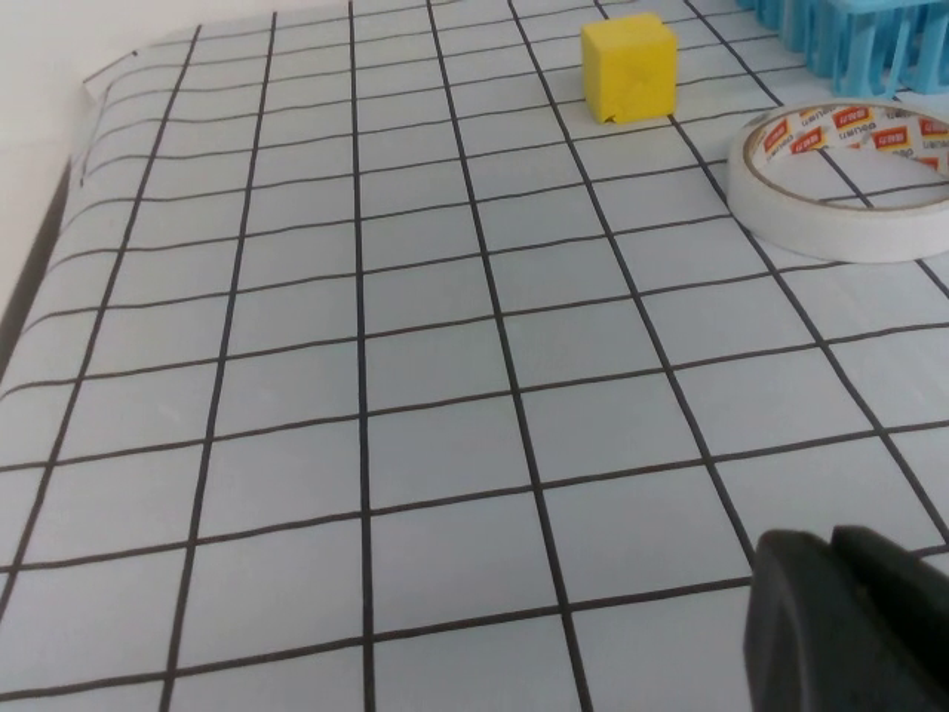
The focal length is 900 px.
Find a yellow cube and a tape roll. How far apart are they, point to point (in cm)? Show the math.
Yellow cube: at (627, 51), depth ≈ 43.8 cm
Tape roll: at (816, 229), depth ≈ 35.0 cm
Difference across the image ≈ 11.5 cm
Depth difference = 43.8 − 35.0 = 8.8 cm
Straight-line distance = √(difference across the image² + depth difference²) = √(11.5² + 8.8²) = 14.5 cm
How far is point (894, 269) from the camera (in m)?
0.35
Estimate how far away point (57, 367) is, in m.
0.36
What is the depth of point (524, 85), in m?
0.52
